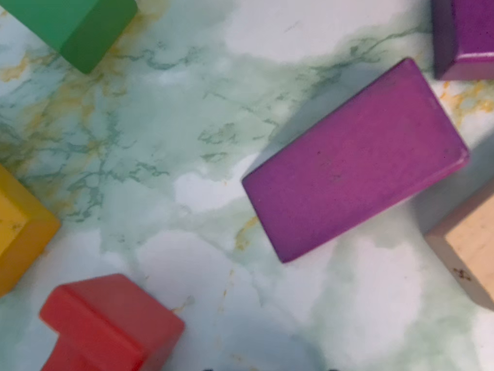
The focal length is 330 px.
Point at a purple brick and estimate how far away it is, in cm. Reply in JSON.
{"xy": [386, 145], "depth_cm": 8.9}
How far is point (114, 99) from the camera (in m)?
0.11
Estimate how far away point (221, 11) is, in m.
0.11
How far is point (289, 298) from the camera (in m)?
0.10
